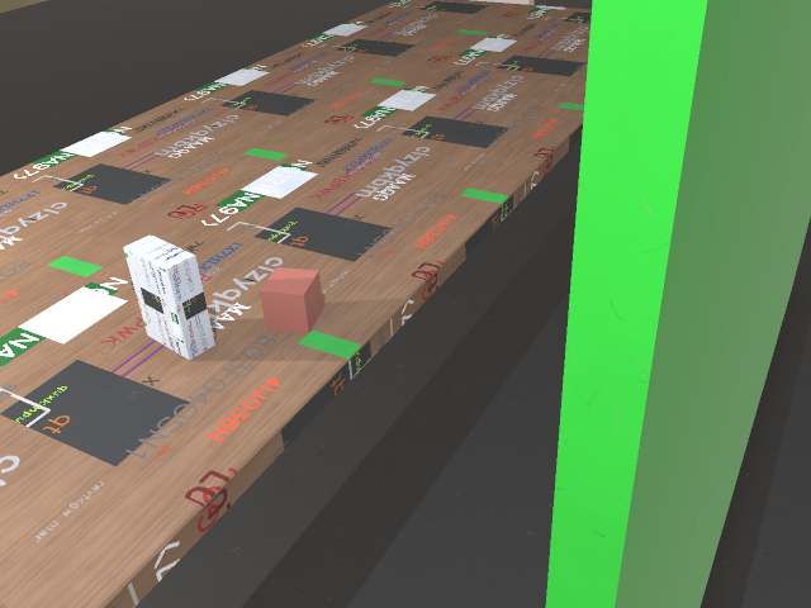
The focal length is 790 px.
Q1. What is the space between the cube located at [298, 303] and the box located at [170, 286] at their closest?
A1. 5.5 centimetres

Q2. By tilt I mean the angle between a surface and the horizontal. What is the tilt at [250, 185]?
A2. 0 degrees

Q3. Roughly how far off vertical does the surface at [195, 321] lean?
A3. 0 degrees

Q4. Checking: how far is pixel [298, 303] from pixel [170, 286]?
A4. 12.9 centimetres

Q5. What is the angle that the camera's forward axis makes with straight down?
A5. 57 degrees

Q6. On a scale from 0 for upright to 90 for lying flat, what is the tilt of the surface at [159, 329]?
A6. 0 degrees

